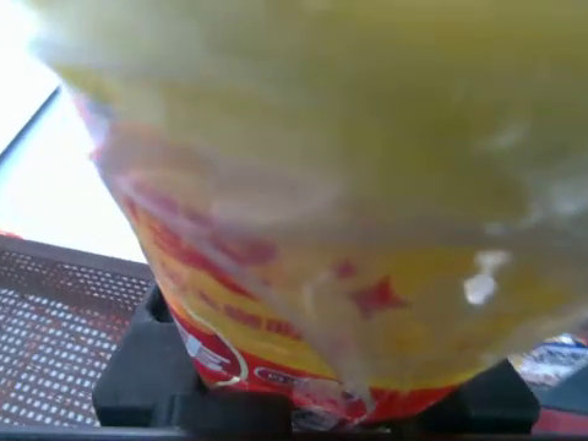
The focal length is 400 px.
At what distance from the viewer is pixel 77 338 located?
0.424 m

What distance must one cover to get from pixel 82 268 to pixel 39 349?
106 millimetres

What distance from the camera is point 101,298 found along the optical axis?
42.8cm

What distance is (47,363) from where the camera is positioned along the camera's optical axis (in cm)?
40.9

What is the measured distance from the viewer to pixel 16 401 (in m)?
0.386

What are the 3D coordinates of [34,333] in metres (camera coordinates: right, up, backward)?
(-0.291, -0.127, -0.424)

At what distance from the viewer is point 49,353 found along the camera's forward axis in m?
0.414

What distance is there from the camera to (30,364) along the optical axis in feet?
1.336

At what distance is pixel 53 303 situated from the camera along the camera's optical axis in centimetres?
44.2

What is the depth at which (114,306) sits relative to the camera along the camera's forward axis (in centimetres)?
43.0

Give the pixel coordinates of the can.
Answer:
[357, 183]

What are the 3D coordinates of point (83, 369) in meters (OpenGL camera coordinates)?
(-0.224, -0.159, -0.407)

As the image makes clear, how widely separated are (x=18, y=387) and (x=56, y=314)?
0.082 metres

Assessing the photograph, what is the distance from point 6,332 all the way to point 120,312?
0.434 feet
